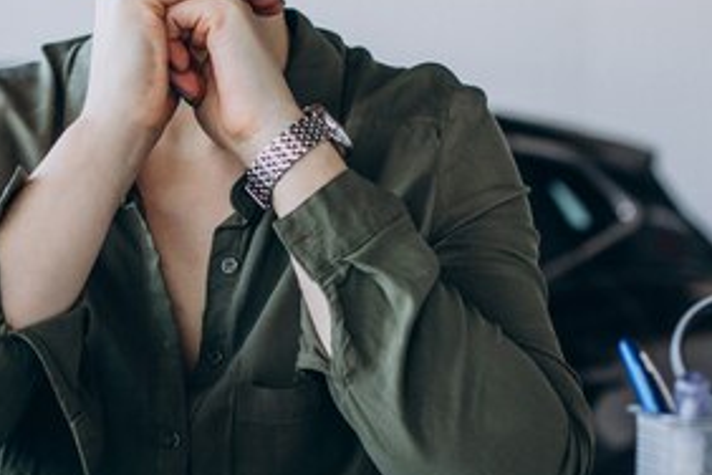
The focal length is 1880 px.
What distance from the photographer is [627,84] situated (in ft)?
20.3

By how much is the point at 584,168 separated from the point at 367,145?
171 centimetres

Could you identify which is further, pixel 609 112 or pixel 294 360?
pixel 609 112

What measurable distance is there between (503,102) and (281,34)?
4.90m

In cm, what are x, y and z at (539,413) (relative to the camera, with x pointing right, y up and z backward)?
(12, -11, -123)

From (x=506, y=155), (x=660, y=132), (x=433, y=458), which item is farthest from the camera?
(x=660, y=132)

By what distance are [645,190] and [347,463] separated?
187 centimetres

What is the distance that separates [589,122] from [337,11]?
904 millimetres

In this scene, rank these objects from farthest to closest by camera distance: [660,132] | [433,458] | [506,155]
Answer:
[660,132]
[506,155]
[433,458]

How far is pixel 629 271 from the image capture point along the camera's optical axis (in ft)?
9.99

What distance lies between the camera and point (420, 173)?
1.39m

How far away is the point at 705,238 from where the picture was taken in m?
3.22

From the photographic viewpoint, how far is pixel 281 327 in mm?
1340

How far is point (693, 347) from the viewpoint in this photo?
2771 mm

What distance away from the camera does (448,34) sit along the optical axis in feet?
20.2

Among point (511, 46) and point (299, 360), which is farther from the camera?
point (511, 46)

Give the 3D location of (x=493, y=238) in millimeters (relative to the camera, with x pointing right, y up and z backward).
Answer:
(100, -1, -1379)

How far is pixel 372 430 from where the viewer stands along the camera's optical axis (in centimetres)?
122

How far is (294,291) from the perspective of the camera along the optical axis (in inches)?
52.8

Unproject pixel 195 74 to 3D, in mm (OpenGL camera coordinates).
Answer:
(-112, 113, -1306)

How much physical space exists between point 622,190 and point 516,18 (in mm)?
3158

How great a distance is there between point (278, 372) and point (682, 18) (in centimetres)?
504

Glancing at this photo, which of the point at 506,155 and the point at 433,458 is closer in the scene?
the point at 433,458
